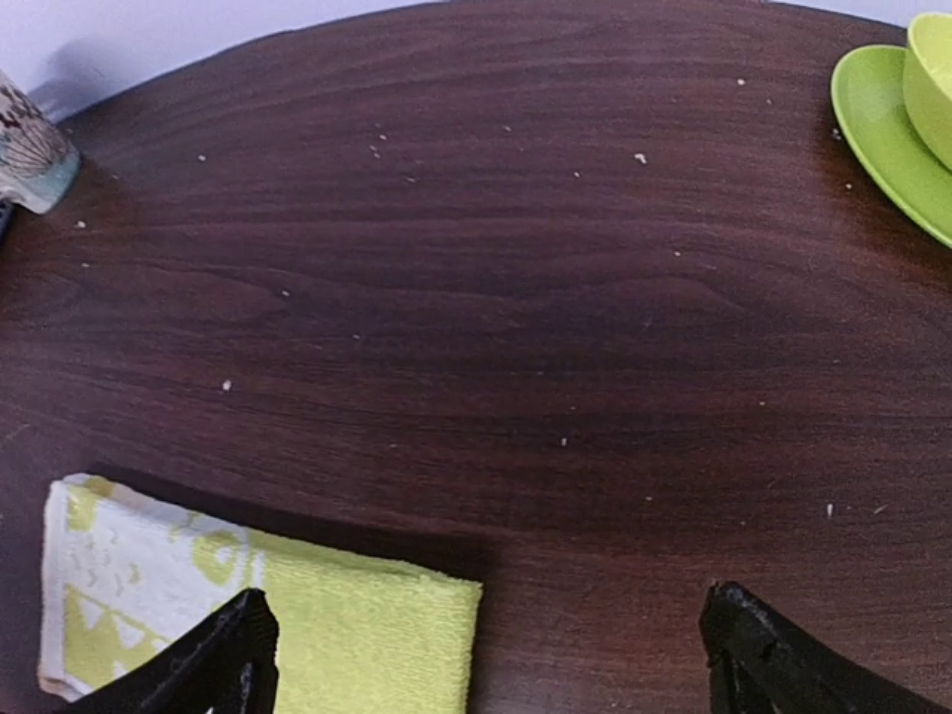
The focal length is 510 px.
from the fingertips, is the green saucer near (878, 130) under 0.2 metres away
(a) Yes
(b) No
b
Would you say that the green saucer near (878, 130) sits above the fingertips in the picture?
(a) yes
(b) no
a
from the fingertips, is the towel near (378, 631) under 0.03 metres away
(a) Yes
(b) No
b
